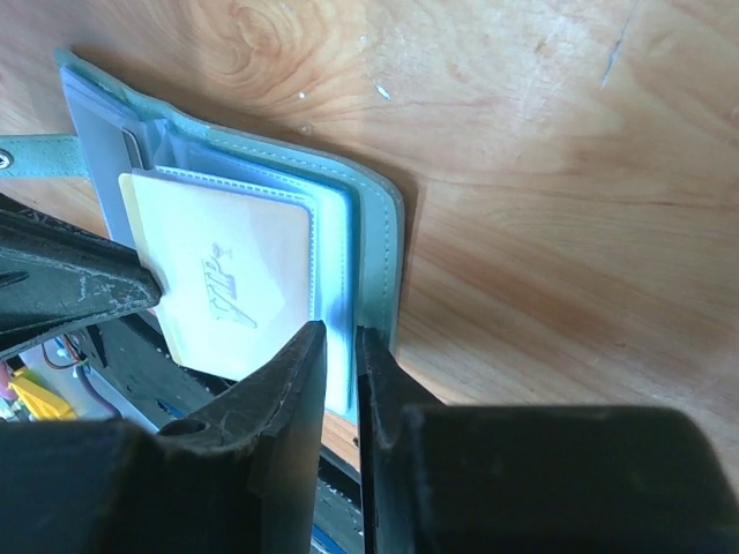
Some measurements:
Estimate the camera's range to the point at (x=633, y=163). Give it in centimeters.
The point at (x=633, y=163) sits about 8.3 centimeters away.
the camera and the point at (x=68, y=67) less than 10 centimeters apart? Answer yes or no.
no
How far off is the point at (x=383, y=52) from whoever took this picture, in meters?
Approximately 0.101 meters.
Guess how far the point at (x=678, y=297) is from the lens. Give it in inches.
3.5 inches, roughly.
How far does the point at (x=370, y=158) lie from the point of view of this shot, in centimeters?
11.8 centimeters or so.
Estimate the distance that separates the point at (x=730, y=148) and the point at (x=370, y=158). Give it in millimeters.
The distance is about 70 millimeters.
